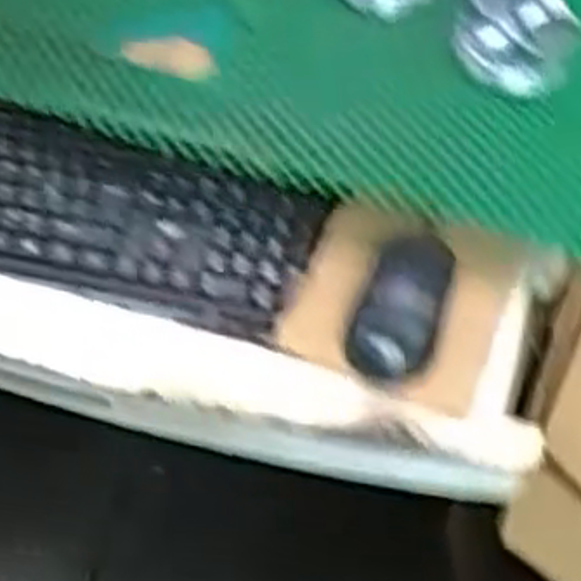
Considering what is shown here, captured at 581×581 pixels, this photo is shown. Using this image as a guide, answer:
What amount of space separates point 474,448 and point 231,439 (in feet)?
0.513

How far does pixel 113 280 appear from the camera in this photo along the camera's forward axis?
83.2 centimetres

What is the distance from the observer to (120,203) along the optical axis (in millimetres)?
850

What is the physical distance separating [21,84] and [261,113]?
6.71 inches

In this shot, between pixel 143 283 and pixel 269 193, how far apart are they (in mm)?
109

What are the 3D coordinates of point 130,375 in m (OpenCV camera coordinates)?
(-0.103, 0.054, 0.771)

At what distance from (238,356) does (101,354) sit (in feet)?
0.292

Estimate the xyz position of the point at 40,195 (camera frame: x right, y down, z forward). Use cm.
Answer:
(-17.8, -6.8, 84.5)

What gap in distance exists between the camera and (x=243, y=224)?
2.762ft

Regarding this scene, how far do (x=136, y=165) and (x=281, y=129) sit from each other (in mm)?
107

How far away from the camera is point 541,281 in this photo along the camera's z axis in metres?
0.873

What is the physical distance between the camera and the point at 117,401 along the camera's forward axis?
78.0cm

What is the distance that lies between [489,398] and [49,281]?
0.994ft

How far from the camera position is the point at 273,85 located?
844mm

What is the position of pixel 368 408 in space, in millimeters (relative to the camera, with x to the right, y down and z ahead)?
(49, 75, 769)

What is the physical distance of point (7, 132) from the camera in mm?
859

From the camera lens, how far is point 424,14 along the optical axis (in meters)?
0.873

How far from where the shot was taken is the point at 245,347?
2.589ft
